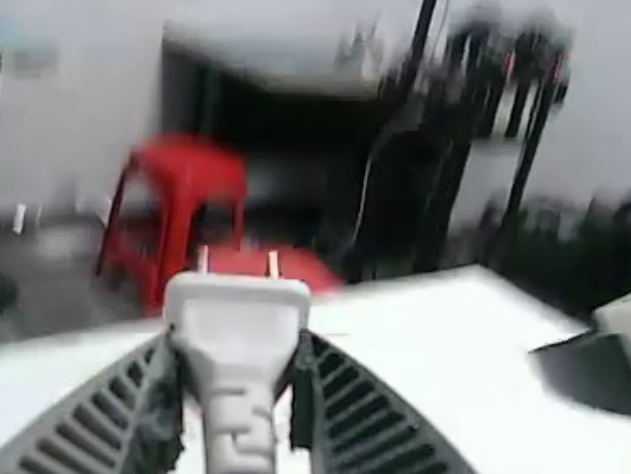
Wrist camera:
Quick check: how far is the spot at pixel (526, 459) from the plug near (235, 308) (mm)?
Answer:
358
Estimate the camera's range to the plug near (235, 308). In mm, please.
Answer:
125
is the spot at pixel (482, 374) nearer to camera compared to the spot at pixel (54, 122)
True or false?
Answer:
true
